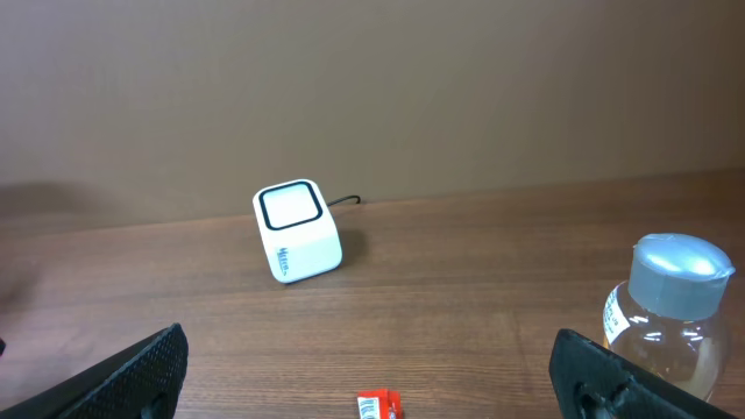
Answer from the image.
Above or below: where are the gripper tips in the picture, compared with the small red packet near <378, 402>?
Above

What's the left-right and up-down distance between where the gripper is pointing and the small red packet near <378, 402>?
Right by 0.007 m, then down by 0.181 m

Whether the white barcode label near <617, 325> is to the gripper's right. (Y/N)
Y

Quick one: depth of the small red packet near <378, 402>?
Approx. 0.286 m

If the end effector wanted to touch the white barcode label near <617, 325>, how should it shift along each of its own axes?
Right by 0.136 m, then down by 0.073 m, then forward by 0.090 m

